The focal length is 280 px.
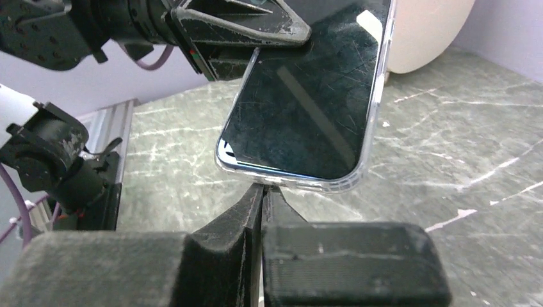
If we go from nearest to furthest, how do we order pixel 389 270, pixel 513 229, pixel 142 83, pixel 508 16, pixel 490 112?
1. pixel 389 270
2. pixel 513 229
3. pixel 490 112
4. pixel 508 16
5. pixel 142 83

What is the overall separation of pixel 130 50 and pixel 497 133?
48.0cm

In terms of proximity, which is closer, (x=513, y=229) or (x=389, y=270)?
(x=389, y=270)

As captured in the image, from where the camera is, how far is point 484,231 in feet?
0.974

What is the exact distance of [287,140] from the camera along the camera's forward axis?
12.7cm

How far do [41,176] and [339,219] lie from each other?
1.204 ft

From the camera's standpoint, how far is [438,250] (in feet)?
0.953

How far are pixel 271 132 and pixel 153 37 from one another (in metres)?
0.161

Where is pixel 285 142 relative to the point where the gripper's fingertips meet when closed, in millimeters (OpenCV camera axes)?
(10, -23, -22)

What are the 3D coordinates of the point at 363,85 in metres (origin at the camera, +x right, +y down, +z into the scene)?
(0.041, -0.031, 0.130)

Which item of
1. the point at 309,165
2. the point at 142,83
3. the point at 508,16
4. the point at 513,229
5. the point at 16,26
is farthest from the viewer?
the point at 142,83

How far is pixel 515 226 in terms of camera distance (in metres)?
0.295

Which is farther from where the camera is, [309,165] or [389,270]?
[309,165]

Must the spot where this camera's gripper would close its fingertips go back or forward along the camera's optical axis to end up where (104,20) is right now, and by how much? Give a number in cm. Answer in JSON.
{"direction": "forward", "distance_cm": 8.3}

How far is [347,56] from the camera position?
14.2cm

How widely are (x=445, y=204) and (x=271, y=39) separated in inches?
11.59

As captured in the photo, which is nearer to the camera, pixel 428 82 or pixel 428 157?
pixel 428 157

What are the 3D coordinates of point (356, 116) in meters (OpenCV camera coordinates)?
(0.035, -0.016, 0.123)

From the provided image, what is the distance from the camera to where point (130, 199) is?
422 mm

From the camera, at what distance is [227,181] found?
41.5cm

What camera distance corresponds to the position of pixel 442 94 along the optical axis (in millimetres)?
478

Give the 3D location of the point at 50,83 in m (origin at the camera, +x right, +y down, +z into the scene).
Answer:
(-0.476, -0.145, 0.578)

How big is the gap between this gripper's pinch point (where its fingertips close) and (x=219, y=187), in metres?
0.272

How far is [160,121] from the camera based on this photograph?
567mm

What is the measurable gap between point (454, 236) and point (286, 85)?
0.274m

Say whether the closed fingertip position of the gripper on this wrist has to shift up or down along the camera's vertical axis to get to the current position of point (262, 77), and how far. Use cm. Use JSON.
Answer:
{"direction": "up", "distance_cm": 6.0}

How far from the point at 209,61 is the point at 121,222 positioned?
1.011 feet
